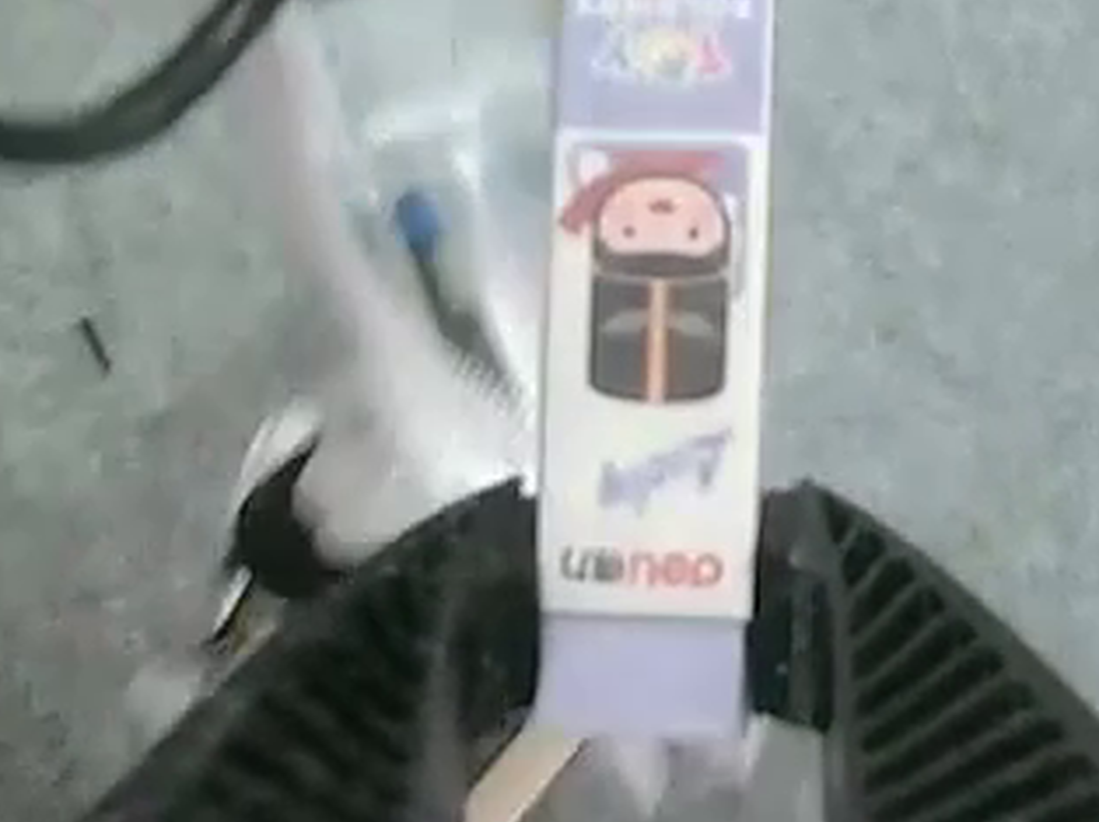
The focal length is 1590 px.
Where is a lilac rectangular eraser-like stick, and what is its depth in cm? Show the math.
Pixel: (652, 404)
Endpoints: (549, 310), (766, 319)
Size in pixels = √((766 - 549)² + (319 - 310)²) = 217 px
Physical size ≈ 1.7 cm
Depth = focal length × physical size / size in pixels = 1590 × 1.7 / 217 = 12.5 cm
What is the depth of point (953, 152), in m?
0.46
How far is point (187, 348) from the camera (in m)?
0.34
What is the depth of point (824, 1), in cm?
45.2
